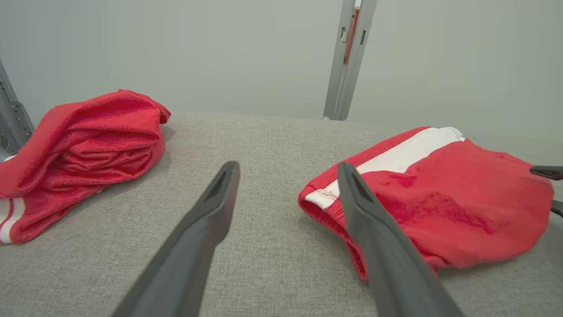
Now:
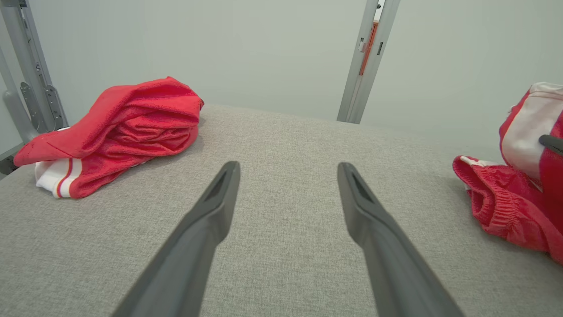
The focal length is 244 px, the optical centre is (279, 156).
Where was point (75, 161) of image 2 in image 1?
[15, 199]
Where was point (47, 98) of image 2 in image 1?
[14, 115]
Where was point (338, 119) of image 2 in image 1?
[323, 114]
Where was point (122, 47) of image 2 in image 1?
[87, 54]
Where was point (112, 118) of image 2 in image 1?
[53, 146]
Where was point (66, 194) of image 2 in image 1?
[7, 239]
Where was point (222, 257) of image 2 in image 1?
hidden
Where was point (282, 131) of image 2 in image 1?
[261, 137]
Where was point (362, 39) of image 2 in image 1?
[343, 28]
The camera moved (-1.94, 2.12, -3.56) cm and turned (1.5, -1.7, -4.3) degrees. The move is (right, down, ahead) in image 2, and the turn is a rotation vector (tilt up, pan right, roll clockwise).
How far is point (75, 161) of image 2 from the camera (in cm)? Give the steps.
Match in image 1: (15, 199)
Lens distortion: too large to triangulate
Estimated depth ≈ 24.6 cm
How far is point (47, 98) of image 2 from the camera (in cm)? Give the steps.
Match in image 1: (14, 115)
Lens distortion: too large to triangulate
Estimated depth ≈ 80.6 cm
